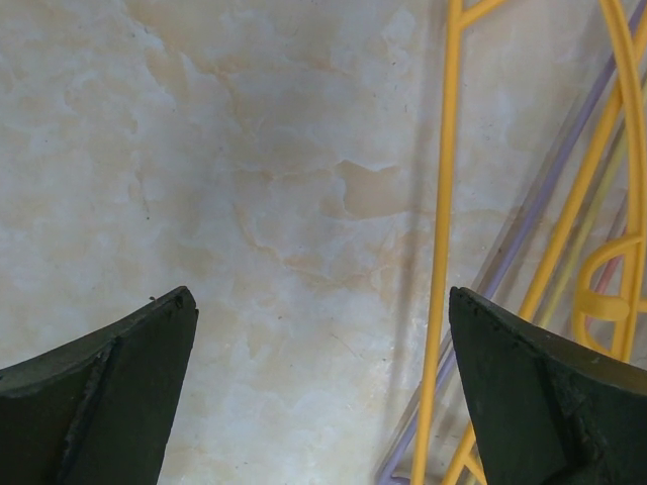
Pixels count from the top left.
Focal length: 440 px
Less than 4 in from the camera: is that where the point at (307, 39) is? no
what depth is the point at (50, 332) at about 9.0 in
The point at (419, 234) is how far from the camera? about 9.1 in
